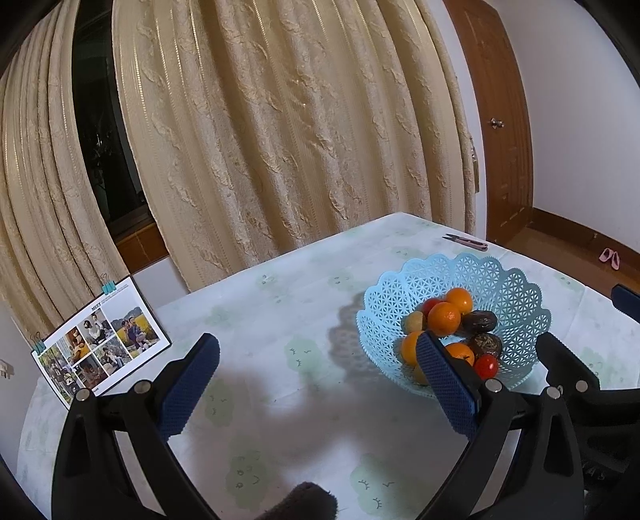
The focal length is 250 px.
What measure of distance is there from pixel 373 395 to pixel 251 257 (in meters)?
0.517

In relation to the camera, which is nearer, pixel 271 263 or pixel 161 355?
pixel 161 355

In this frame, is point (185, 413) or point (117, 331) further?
point (117, 331)

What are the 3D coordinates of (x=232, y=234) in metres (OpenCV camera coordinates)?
(-0.226, -0.078, 0.624)

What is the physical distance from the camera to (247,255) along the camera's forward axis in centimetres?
64.8

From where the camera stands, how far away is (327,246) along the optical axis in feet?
1.725

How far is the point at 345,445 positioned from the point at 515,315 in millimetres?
235

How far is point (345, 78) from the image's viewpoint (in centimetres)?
64.2

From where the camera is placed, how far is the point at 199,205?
0.616m

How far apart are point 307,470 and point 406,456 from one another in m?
0.088

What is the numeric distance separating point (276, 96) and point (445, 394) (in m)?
0.782

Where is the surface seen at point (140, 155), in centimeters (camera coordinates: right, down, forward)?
(-45.1, -27.6, 46.1)

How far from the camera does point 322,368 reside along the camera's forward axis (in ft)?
0.891

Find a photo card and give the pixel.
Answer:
(102,340)

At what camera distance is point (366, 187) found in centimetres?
84.1

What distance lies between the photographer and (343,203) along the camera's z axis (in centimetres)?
71.8

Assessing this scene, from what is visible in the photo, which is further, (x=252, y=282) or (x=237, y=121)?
(x=237, y=121)

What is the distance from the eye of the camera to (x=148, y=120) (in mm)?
472
